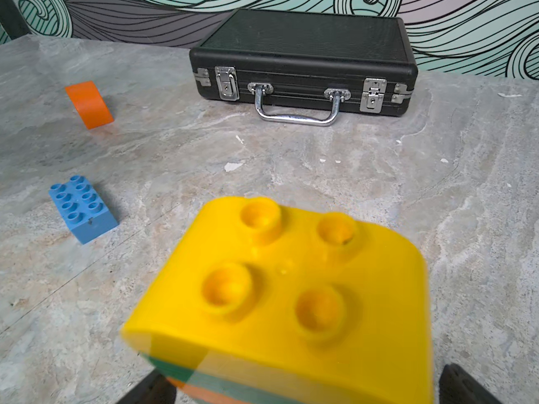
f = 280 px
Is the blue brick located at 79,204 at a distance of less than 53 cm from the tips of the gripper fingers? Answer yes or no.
Yes.
